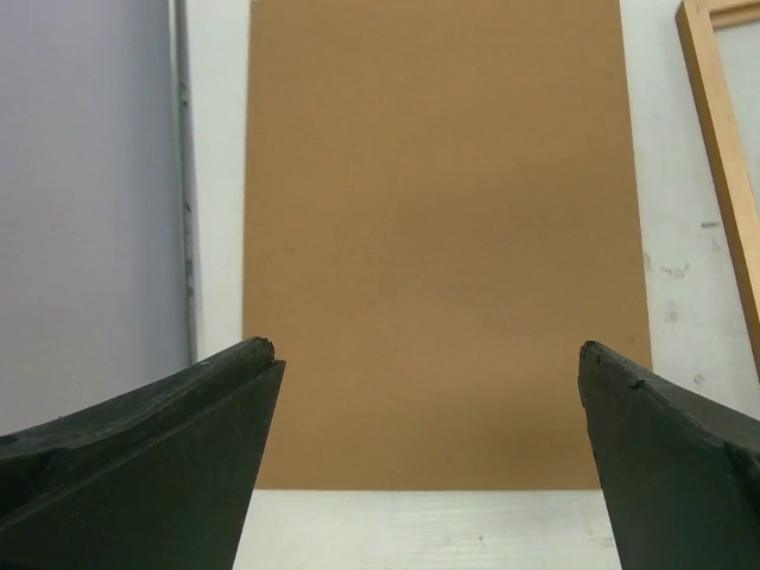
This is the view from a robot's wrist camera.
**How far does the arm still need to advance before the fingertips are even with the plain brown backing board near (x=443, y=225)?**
205 mm.

